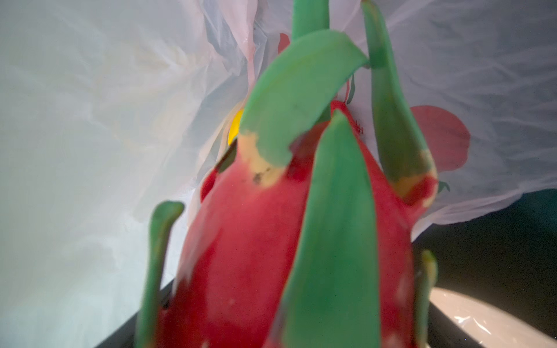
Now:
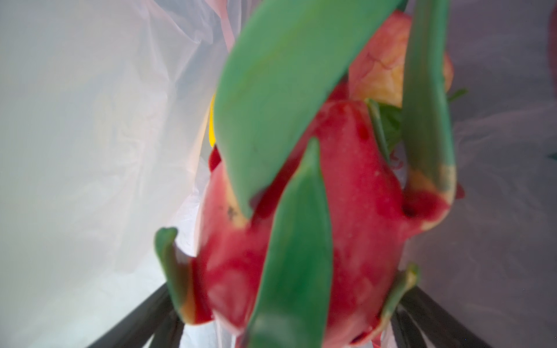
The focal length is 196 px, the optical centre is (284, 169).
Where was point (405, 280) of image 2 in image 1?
on the gripper
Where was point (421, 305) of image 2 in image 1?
on the gripper
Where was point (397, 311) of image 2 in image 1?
on the gripper
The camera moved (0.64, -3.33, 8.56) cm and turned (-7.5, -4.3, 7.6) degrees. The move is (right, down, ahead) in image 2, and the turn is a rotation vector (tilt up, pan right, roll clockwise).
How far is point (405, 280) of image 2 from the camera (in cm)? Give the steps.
Same point in image 1: it moves with the camera, so can't triangulate
Depth by eye ≈ 6.8 cm
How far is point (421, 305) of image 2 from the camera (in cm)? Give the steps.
Same point in image 1: it moves with the camera, so can't triangulate
Depth by eye ≈ 7.5 cm
